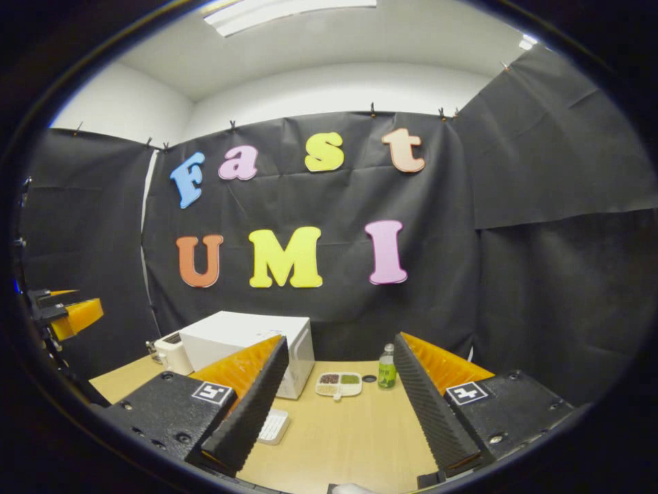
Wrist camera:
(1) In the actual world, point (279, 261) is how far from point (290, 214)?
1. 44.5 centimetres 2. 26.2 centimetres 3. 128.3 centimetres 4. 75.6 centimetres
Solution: 2.
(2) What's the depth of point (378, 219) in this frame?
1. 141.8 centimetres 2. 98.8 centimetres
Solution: 2.
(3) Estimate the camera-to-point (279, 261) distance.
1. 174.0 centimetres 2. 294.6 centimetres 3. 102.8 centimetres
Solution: 3.
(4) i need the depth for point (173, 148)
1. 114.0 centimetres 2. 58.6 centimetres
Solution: 1.
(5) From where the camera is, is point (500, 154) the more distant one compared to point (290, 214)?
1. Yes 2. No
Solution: 2.
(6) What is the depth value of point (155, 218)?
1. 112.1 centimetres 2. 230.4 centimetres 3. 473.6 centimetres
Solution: 1.
